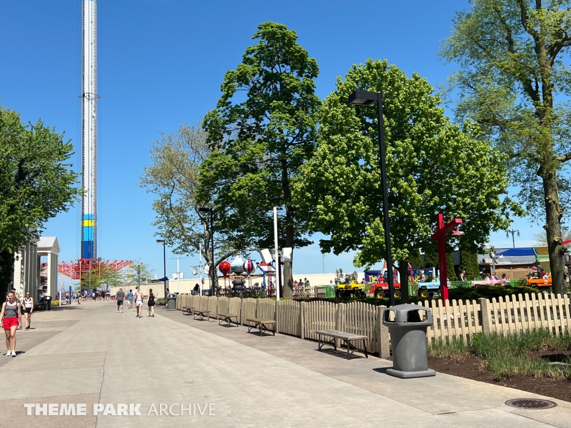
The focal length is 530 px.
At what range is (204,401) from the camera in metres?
7.88

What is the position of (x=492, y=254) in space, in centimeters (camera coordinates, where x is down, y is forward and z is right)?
(360, 4675, 1839)

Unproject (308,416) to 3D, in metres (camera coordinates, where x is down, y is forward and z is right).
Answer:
(2.62, 6.80, 0.29)

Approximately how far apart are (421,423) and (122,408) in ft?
13.7

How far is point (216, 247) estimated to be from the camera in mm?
47062

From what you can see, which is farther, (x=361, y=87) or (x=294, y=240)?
(x=294, y=240)

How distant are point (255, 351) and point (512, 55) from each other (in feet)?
59.0

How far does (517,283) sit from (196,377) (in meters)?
36.7

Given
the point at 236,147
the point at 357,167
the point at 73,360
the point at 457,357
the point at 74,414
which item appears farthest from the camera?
the point at 236,147

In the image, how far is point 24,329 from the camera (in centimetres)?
2419

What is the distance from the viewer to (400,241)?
24.4 meters

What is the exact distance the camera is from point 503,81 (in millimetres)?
24594

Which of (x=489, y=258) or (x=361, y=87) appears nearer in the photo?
(x=361, y=87)

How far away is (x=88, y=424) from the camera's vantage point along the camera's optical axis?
6.76m

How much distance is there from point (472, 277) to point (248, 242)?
76.7ft

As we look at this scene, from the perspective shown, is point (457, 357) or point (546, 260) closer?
point (457, 357)

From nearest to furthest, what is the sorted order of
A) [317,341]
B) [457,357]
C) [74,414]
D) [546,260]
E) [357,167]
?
[74,414]
[457,357]
[317,341]
[357,167]
[546,260]

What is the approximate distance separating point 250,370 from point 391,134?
1621 centimetres

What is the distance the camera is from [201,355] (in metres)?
13.1

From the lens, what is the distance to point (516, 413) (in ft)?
21.8

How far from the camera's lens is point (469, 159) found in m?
24.2

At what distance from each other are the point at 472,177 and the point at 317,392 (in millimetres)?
18331

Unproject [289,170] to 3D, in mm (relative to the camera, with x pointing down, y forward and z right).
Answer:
(-2852, 34656, 239)
